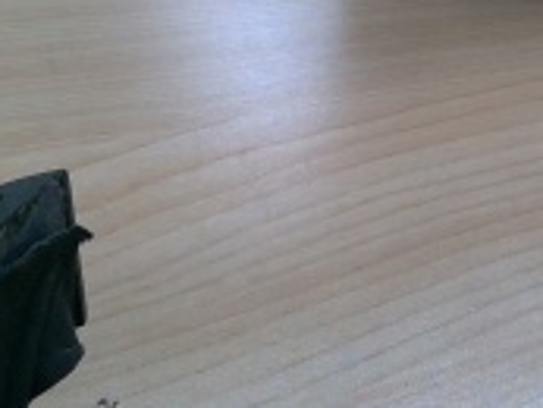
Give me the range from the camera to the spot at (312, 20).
23.1 cm

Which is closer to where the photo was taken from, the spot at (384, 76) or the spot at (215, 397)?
the spot at (215, 397)

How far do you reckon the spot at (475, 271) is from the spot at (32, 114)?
12.5 cm

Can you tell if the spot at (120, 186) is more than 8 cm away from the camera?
yes

